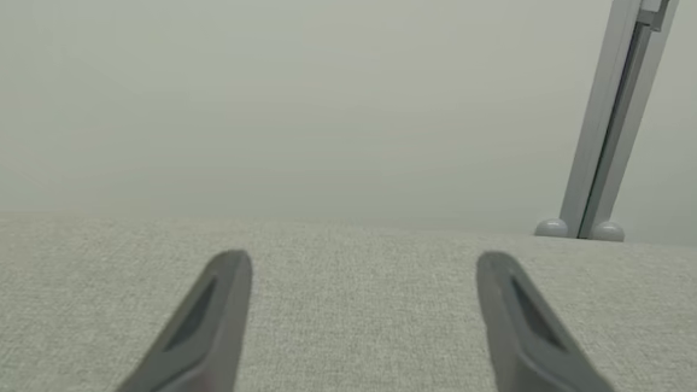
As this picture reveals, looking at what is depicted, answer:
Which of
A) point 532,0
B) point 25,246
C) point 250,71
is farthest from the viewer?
point 250,71

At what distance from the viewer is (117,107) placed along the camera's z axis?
674 millimetres

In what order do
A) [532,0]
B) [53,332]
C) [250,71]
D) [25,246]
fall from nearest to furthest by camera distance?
[53,332] < [25,246] < [532,0] < [250,71]

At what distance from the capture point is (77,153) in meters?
0.701

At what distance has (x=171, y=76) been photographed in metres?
0.654

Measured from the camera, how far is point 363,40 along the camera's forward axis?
623 millimetres

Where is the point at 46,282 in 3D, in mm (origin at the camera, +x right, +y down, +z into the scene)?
(-166, 48, 330)

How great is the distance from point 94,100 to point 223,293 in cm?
64.7

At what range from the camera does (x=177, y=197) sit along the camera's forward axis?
28.18 inches

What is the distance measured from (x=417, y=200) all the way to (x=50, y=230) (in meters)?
0.410

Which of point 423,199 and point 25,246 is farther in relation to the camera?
point 423,199

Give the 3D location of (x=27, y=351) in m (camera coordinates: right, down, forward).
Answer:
(-0.147, 0.072, 0.273)

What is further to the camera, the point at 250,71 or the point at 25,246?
the point at 250,71

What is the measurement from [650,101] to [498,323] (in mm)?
636

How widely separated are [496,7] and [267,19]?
0.767 ft

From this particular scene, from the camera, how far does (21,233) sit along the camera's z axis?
394 millimetres

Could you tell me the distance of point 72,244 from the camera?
379 millimetres

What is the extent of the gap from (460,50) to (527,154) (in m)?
0.144

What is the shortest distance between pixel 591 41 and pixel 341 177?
30.6cm

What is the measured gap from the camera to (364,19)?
61.5 centimetres

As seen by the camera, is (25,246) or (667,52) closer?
(25,246)

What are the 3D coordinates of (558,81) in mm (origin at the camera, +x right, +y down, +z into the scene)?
(226, -122, 627)

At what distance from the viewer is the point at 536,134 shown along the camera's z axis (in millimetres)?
654
